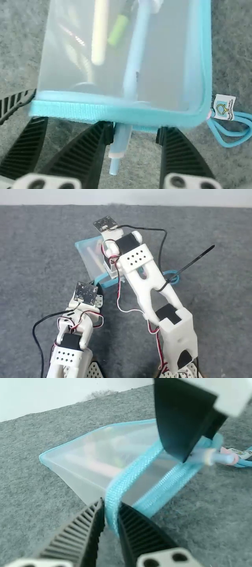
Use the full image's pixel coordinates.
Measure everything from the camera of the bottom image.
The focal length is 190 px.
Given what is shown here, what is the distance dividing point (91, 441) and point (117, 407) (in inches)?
4.55

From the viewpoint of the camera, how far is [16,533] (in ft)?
0.708

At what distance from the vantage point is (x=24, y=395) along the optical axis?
1.250 ft

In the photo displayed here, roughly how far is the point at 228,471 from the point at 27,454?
308 millimetres

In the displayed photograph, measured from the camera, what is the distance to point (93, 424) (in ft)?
1.150

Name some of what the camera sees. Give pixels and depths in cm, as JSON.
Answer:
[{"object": "teal zipper strip", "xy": [130, 475], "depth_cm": 11.7}]

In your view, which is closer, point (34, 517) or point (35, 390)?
point (34, 517)

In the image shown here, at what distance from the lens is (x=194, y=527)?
0.192 m

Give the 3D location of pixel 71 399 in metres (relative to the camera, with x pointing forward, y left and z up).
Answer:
(0.411, 0.120, 0.161)

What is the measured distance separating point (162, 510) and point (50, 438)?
24.3 cm

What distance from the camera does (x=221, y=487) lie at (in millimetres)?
220

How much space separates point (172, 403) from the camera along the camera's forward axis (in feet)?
0.277

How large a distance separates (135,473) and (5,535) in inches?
7.44

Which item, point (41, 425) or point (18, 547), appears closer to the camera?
point (18, 547)

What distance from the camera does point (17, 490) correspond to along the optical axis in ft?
0.860

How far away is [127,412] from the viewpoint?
364 mm

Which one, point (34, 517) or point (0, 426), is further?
point (0, 426)

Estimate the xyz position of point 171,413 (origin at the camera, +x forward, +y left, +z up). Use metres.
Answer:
(0.090, -0.022, 0.028)
